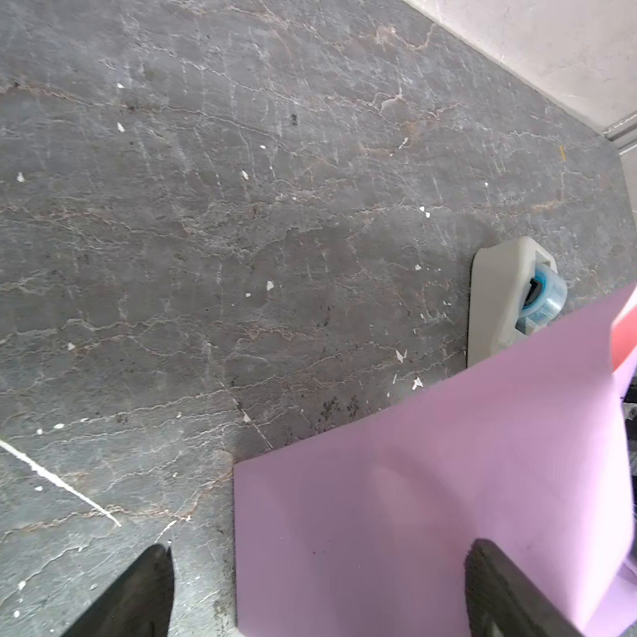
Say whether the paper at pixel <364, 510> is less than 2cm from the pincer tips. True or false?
false
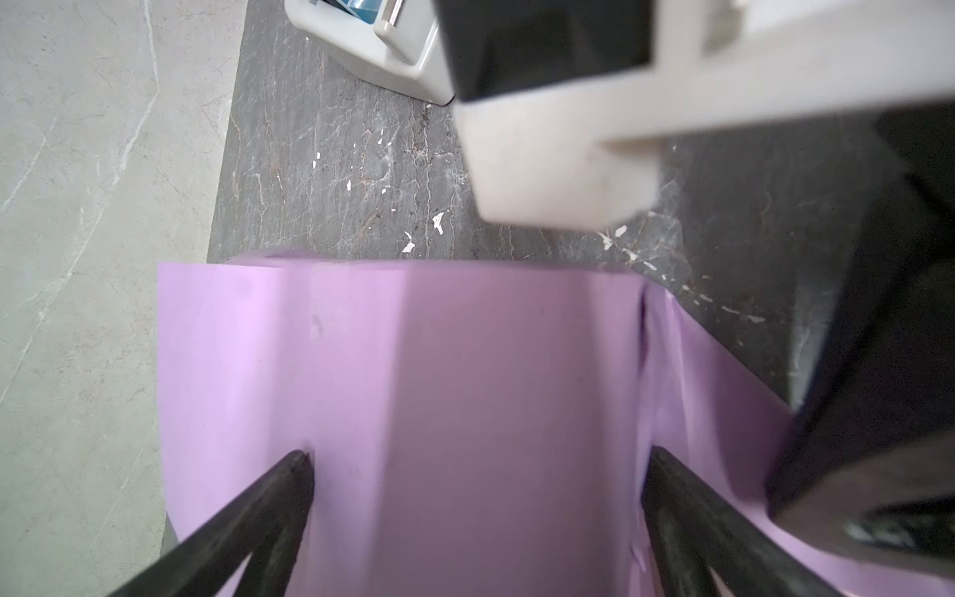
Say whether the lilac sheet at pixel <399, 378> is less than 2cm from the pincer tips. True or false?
false
